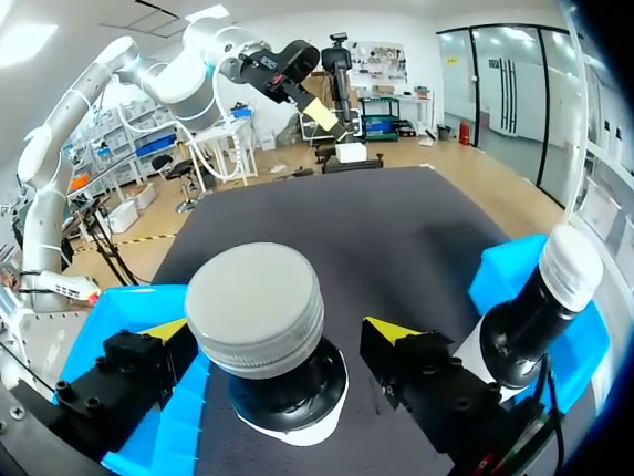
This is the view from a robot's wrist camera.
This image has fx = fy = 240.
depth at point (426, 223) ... 1.3 feet
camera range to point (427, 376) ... 0.2 feet
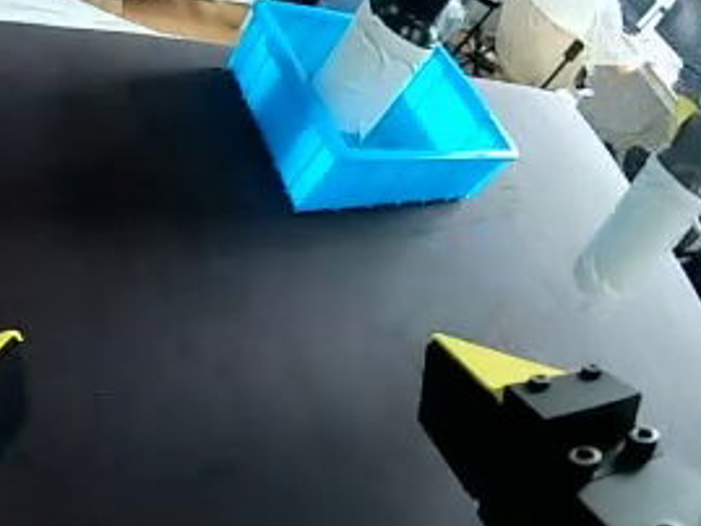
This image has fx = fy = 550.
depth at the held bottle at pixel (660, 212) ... 1.3 feet
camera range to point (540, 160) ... 2.3 feet
